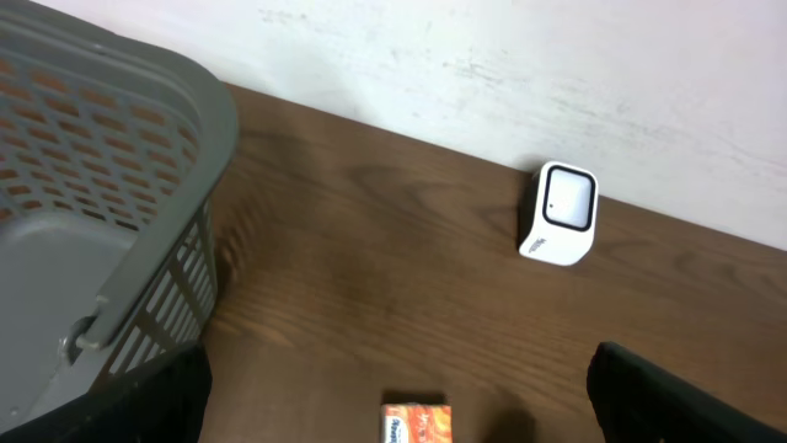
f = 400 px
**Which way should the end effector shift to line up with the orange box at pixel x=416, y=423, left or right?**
Right for the orange box at pixel x=416, y=423.

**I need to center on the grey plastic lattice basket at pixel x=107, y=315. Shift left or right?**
For the grey plastic lattice basket at pixel x=107, y=315, it's left.

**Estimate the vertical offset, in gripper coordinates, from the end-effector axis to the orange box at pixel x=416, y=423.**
The gripper's vertical error to the orange box at pixel x=416, y=423, expressed in its own frame, is 29.0 centimeters down.

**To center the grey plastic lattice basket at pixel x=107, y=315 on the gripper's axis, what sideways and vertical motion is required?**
The in-plane displacement from the gripper axis to the grey plastic lattice basket at pixel x=107, y=315 amounts to 13.1 centimeters left and 4.6 centimeters down.

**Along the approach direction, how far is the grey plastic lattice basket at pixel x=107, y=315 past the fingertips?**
7.2 centimeters ahead.

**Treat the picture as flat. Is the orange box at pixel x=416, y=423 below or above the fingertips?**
In the picture, the orange box at pixel x=416, y=423 is below the fingertips.

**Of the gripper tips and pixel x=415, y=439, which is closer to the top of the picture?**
The gripper tips are closer to the top edge than pixel x=415, y=439.

